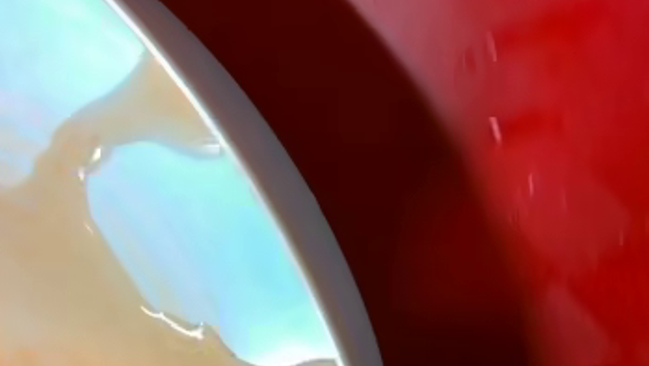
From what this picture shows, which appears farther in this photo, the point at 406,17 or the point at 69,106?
the point at 69,106

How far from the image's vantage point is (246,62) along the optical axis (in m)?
0.09

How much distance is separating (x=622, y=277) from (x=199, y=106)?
5.7cm

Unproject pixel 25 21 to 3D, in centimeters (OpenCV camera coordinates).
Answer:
(-4.4, -2.4, 9.7)

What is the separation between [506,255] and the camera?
0.249 ft

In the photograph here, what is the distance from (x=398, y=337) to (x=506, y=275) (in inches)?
0.78

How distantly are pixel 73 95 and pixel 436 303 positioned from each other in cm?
6.3

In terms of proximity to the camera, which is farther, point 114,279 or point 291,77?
point 114,279

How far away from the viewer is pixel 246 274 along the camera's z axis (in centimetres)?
9.0

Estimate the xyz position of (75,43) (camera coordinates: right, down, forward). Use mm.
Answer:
(-35, -20, 93)

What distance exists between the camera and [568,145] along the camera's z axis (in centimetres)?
6.9

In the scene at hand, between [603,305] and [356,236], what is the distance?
0.114ft

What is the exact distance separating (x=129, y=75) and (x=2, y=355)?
0.259 feet

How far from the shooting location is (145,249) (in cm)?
9.9

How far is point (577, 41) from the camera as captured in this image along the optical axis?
0.216ft

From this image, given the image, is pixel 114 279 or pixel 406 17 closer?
pixel 406 17

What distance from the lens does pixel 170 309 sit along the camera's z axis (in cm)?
10.1

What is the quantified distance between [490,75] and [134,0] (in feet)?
0.15

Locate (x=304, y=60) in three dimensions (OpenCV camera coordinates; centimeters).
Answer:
(-0.2, -1.6, 8.4)

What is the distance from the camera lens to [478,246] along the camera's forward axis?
77mm

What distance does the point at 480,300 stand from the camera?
0.08 metres
